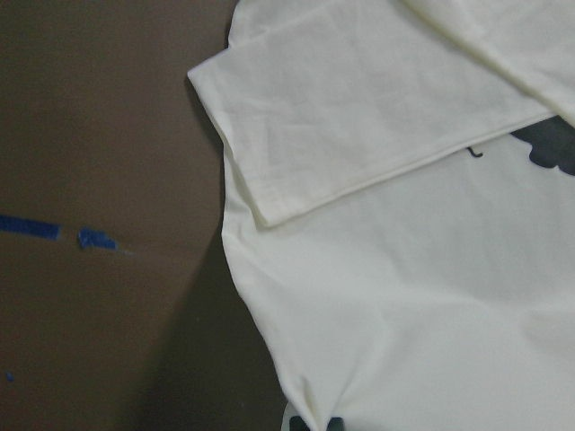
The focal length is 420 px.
<question>Tell me the distance from the viewpoint to the surface at (77, 228). Report lengths in metres. No need to be exact.</question>
<answer>0.26</answer>
<question>Give me the depth of the surface at (57, 357). Report lengths in metres. No need to be exact.</question>
<answer>0.26</answer>
<question>Is distance camera to the surface at (65, 379) smaller than 0.5 m?</question>
<answer>Yes.</answer>
<question>What's the camera depth reading for the surface at (2, 86)? Report lengths in metres. No need to be exact.</question>
<answer>0.25</answer>
<question>what's the real distance the surface at (2, 86) to the surface at (77, 228)
Report lengths in metres. No need to be exact.</question>
<answer>0.09</answer>
<question>0.1 m — is the surface at (442, 320) closer than that to the camera?</question>
<answer>No.</answer>
